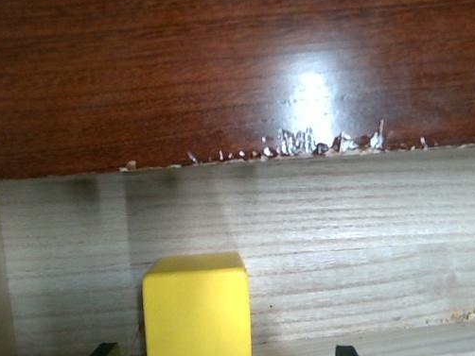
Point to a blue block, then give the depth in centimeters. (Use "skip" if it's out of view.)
skip
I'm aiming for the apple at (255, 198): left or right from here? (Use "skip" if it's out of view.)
skip
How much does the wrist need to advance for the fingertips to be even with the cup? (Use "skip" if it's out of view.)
skip
